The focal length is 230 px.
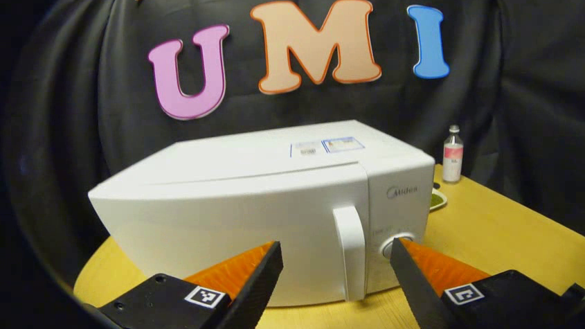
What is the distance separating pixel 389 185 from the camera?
170 millimetres

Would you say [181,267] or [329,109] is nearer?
[181,267]

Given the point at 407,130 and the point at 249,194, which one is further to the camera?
the point at 407,130

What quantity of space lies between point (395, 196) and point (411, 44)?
0.617 m

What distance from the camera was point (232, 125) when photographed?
61.3 cm

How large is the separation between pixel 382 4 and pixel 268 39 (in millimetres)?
377

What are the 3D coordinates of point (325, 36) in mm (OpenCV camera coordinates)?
(74, -397, 508)

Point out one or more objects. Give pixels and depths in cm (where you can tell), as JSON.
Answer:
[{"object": "white microwave oven", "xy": [256, 204], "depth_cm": 17.7}, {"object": "round knob", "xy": [388, 247]}, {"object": "wooden table", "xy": [512, 239]}, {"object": "dish", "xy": [437, 200], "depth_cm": 41.6}, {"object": "small bottle", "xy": [453, 154], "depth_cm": 44.8}]

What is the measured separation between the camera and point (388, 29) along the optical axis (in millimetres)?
497

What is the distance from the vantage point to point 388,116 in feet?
1.957

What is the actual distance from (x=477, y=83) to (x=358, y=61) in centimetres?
43.2

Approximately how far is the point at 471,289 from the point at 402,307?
23.9 centimetres

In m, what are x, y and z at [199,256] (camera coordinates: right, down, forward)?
(-0.105, 0.113, 0.206)

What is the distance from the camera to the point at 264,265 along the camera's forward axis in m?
0.115

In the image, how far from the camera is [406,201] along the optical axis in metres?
0.176

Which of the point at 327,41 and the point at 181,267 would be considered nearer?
the point at 181,267

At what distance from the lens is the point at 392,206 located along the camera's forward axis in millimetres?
177

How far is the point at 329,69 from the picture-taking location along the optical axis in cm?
54.8
